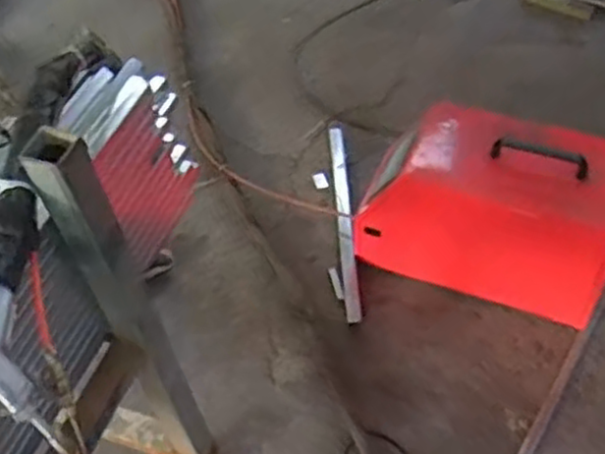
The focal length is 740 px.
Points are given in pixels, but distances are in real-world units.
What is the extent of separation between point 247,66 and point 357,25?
1.393 ft

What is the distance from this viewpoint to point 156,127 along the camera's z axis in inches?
41.57

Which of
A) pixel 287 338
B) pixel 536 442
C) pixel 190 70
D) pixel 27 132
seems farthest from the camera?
pixel 190 70

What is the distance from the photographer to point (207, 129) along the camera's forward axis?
84.69 inches

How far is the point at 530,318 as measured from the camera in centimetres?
168.0

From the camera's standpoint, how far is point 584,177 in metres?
1.486

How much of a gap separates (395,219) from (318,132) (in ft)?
1.618

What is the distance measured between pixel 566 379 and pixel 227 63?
4.181 ft

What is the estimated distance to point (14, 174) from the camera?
0.788 metres

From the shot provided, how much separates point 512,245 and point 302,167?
2.158 ft

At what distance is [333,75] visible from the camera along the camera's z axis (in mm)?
2300

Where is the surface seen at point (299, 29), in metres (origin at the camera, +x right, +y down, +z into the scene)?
(-0.011, -0.650, 2.428)

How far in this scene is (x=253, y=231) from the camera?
185.2cm

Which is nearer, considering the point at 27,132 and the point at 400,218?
the point at 27,132

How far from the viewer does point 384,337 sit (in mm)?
1661

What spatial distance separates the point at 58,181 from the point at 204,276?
105.9 centimetres

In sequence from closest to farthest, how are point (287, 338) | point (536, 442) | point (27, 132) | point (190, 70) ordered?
1. point (27, 132)
2. point (536, 442)
3. point (287, 338)
4. point (190, 70)

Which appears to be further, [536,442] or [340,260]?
[340,260]

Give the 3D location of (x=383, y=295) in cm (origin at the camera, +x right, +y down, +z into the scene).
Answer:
(19.0, 16.0, 172.1)

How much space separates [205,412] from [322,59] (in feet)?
3.977

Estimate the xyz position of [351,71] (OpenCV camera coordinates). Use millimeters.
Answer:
(153, -491, 2319)

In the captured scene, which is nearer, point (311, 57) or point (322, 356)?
point (322, 356)

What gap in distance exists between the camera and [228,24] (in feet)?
7.278
